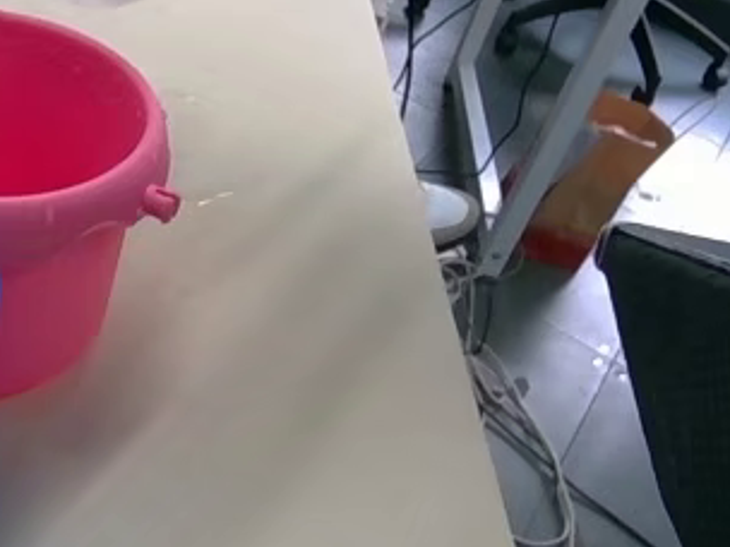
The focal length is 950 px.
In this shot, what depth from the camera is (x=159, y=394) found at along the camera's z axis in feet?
1.08

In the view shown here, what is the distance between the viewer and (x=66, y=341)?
0.29 metres

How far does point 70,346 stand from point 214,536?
0.08 metres

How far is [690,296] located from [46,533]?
23.4cm

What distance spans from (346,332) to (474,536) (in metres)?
0.10

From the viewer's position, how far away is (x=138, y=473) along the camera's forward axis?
301 mm

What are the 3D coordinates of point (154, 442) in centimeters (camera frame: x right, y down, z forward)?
(-7.1, 5.7, 31.3)

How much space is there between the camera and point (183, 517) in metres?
0.29

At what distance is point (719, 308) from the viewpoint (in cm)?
8.4

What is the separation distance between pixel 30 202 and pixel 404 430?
169mm

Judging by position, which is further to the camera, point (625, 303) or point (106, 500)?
point (106, 500)

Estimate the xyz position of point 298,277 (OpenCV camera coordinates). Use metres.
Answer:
(-0.030, 0.002, 0.409)

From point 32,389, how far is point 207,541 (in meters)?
0.08

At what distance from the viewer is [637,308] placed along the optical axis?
0.321 ft

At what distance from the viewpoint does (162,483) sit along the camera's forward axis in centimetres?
30.1

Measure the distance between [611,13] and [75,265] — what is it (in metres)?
1.11

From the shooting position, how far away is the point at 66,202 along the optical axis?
0.25 metres

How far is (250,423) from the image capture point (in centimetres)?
33.4

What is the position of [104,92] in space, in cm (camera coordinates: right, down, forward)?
(-8.5, -5.9, 29.9)
